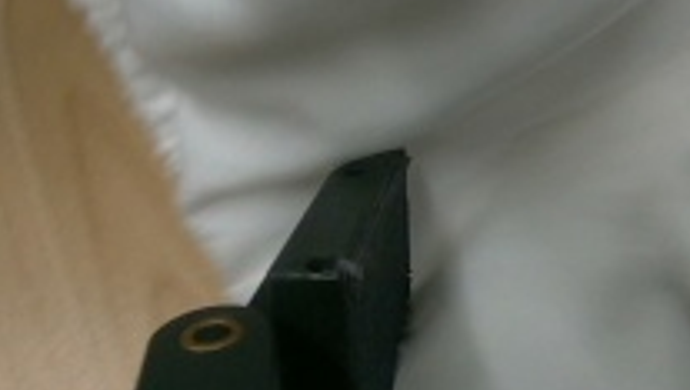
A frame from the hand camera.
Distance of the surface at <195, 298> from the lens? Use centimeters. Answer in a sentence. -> Relative to the camera, the surface at <195, 298> sits at a depth of 13.2 centimeters.
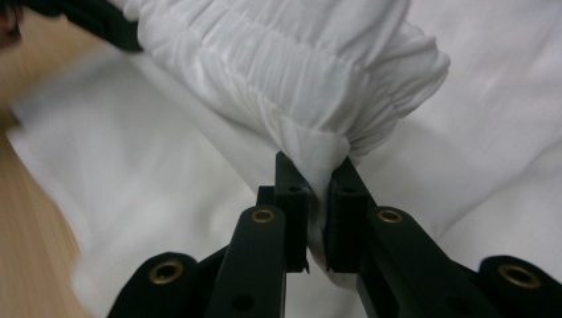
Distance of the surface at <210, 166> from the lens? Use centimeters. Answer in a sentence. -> Relative to the camera, the surface at <210, 166> sits at a depth of 23.1 centimeters.
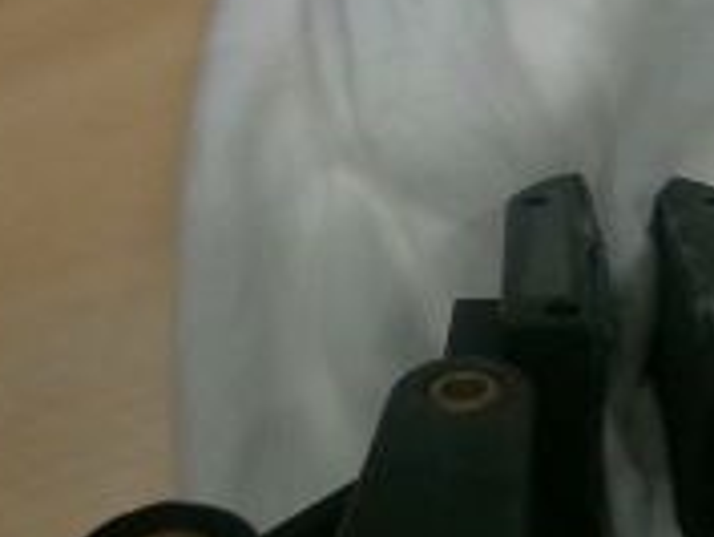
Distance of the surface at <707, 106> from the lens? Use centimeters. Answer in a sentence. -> Relative to the camera, the surface at <707, 106> sits at a depth of 12.1 centimeters.
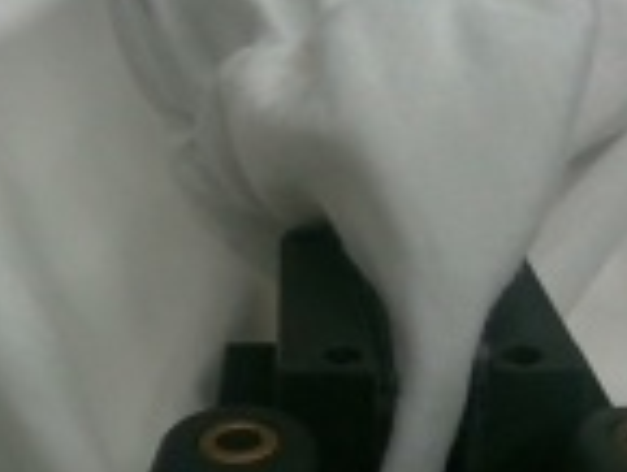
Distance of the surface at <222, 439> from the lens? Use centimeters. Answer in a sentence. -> Relative to the camera, the surface at <222, 439> sits at a depth of 7.4 centimeters.
